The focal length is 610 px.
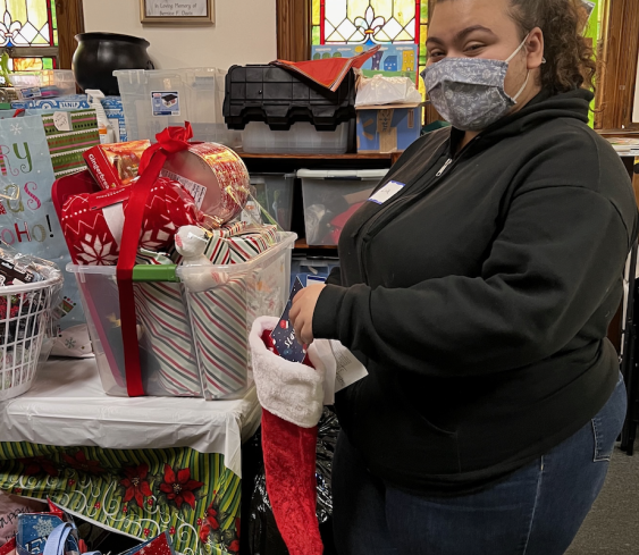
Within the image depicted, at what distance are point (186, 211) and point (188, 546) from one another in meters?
0.60

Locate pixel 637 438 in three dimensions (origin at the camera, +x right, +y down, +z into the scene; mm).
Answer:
(1309, 663, 2485)

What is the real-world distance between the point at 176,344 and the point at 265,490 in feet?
1.24

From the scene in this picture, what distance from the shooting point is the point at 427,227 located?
79cm

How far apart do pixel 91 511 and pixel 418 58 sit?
7.80 feet

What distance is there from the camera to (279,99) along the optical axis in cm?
228

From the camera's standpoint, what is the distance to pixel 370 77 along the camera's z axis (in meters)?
2.35

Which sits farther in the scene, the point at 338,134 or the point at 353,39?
the point at 353,39

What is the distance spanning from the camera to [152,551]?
105cm

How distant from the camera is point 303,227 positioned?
262 centimetres

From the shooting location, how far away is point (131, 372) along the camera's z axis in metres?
1.11

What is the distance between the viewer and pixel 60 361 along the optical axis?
1339 mm

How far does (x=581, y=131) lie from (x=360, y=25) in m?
2.38

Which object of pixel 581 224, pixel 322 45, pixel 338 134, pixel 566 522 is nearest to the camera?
pixel 581 224

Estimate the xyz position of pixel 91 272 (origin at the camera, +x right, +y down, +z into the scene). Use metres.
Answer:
(-0.40, -0.01, 1.07)

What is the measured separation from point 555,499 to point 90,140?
3.99ft

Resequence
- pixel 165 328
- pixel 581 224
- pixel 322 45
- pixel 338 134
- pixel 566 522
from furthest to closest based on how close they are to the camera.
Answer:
pixel 322 45
pixel 338 134
pixel 165 328
pixel 566 522
pixel 581 224

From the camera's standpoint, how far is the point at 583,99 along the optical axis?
0.82 metres

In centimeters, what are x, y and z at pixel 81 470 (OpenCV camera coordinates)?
(-46, 38, 121)

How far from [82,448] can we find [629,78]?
270cm

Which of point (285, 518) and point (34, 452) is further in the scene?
point (34, 452)

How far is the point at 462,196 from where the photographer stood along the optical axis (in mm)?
771

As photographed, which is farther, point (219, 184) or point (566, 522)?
point (219, 184)
